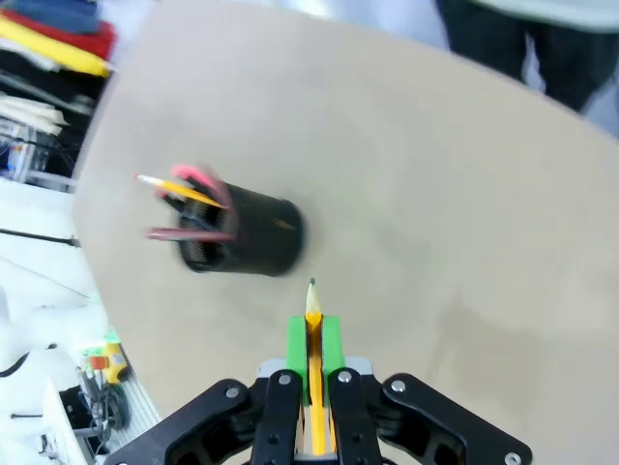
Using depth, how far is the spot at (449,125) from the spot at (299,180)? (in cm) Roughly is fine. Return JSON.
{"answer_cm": 16}
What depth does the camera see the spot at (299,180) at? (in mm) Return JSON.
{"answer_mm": 365}
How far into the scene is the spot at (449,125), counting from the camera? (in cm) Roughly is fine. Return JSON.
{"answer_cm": 28}
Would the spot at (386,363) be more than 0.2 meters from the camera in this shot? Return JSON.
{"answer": true}
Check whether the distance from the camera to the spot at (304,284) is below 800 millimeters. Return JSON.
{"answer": true}
